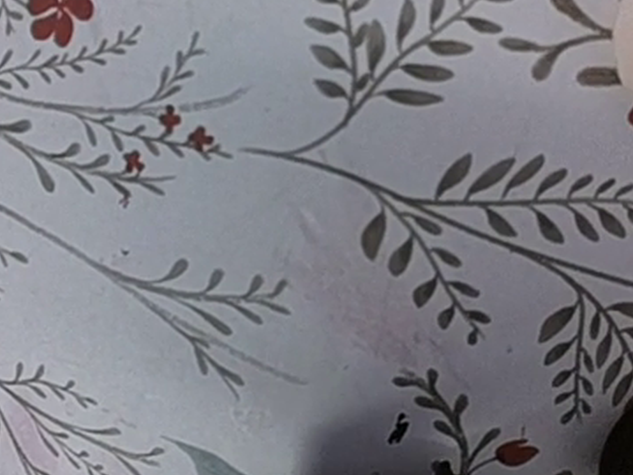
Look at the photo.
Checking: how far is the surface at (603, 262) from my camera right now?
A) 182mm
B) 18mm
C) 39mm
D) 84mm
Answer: D
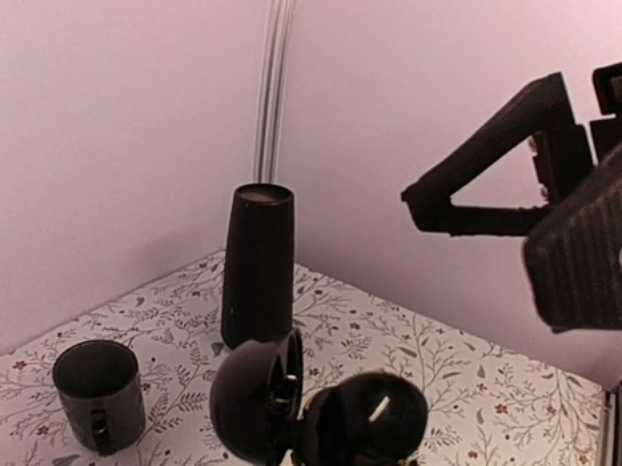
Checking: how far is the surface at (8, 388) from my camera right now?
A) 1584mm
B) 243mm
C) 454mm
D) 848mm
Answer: C
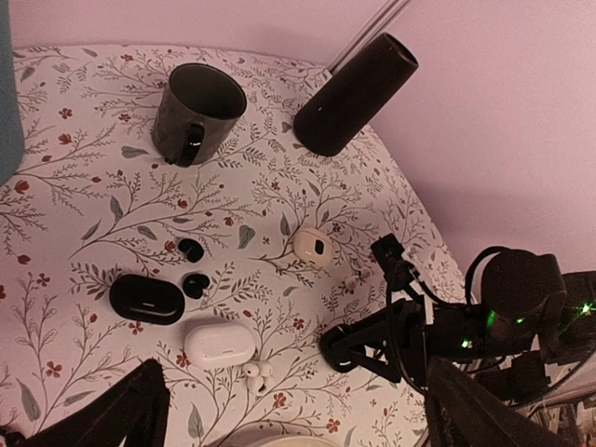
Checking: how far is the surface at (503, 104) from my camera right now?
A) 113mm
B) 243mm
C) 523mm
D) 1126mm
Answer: C
